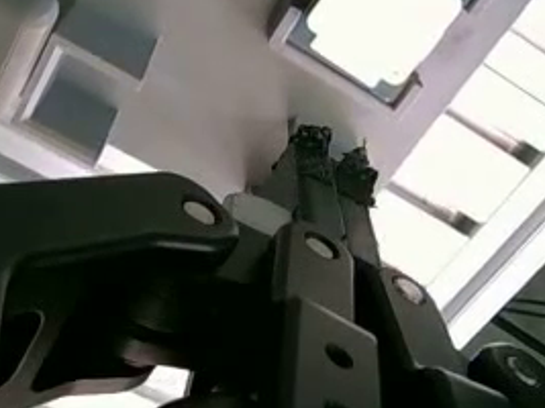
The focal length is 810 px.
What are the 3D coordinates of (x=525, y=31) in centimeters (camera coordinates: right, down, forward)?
(9.5, -6.5, 31.1)

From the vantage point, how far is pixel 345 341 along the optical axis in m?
0.098

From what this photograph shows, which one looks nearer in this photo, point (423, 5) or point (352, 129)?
point (423, 5)

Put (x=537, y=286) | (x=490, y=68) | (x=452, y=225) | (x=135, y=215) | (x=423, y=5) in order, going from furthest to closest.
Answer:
(x=537, y=286)
(x=452, y=225)
(x=490, y=68)
(x=423, y=5)
(x=135, y=215)

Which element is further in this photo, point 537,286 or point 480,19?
point 537,286

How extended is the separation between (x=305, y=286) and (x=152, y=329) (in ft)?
0.073

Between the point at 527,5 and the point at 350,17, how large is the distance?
6.8 centimetres

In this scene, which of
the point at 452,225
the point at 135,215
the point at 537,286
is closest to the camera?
the point at 135,215

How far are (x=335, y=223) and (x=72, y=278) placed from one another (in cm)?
6.4

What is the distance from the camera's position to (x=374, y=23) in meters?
0.286

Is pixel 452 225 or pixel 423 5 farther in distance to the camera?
pixel 452 225

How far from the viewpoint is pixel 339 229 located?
0.486 ft

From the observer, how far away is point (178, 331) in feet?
0.372

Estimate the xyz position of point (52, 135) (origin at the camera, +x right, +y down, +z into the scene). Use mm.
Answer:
(-77, -24, 282)

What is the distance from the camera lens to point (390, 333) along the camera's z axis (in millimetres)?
115

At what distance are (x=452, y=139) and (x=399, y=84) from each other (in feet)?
0.142

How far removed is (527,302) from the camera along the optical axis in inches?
50.70

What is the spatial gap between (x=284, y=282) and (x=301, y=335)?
17mm

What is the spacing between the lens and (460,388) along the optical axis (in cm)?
9.9

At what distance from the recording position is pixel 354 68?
11.66 inches

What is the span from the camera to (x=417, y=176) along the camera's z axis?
0.341 metres

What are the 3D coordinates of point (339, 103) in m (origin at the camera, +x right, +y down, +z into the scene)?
(0.026, -0.039, 0.317)

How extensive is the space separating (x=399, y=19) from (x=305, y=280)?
0.193 meters
